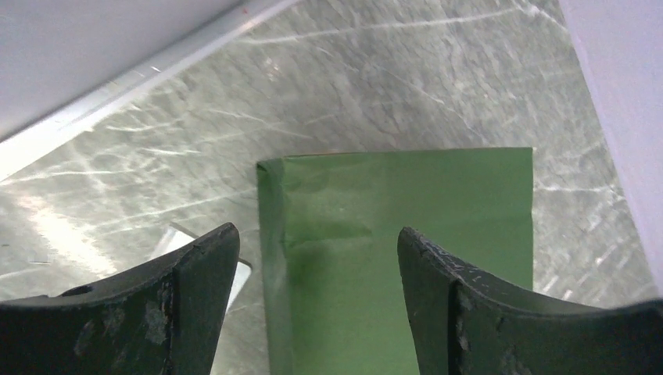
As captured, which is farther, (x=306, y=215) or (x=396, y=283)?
(x=396, y=283)

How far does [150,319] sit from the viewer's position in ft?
0.253

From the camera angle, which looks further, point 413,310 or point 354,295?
point 354,295

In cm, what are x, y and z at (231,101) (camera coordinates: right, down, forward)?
(-8.6, -7.7, 29.2)

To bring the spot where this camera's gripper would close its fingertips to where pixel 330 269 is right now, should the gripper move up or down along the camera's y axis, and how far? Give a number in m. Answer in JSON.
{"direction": "down", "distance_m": 0.033}

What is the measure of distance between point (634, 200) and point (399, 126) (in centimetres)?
41.3

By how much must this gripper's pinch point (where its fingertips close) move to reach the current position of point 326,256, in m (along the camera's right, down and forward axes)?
(0.004, 0.025, 0.063)

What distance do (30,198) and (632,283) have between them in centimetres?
76.6

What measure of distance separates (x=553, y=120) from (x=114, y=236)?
501 mm

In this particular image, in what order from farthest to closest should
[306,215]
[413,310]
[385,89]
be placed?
[385,89] → [306,215] → [413,310]

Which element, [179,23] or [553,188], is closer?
[179,23]

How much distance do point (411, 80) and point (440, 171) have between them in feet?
0.494

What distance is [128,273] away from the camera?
0.089m

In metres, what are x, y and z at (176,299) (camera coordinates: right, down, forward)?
(-0.041, 0.029, 0.090)

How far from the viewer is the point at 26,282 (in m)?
0.255

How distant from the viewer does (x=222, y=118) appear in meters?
0.291

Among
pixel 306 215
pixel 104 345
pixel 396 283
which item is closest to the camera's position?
pixel 104 345

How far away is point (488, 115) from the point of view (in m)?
0.389

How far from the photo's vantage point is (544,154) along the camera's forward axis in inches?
16.85

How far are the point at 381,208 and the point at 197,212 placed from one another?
16.5 centimetres

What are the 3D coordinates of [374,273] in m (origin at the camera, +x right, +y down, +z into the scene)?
(0.029, 0.056, 0.223)

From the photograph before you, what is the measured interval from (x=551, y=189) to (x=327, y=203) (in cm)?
37.1

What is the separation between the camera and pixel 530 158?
0.269 m

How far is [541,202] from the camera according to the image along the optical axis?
1.431ft

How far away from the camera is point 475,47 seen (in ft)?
1.222

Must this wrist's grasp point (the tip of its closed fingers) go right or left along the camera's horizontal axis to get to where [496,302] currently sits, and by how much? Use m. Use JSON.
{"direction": "right", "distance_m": 0.038}

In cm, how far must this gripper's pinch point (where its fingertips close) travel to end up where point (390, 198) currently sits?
8.8
